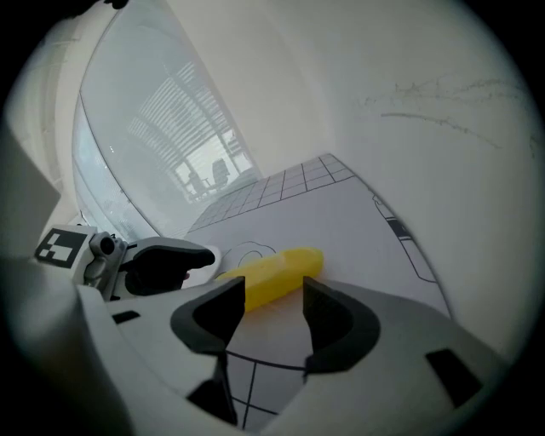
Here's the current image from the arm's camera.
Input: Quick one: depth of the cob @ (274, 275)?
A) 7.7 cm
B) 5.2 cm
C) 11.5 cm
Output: C) 11.5 cm
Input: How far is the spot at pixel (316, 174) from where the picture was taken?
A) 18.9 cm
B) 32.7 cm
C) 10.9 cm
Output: B) 32.7 cm
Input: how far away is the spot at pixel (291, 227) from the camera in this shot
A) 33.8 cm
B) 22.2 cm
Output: B) 22.2 cm
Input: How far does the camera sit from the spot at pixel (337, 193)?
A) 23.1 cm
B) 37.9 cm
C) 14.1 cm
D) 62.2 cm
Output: A) 23.1 cm
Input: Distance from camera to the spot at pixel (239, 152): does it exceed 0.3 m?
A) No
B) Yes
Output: B) Yes
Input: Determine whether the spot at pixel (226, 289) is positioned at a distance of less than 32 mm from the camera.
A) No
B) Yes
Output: A) No
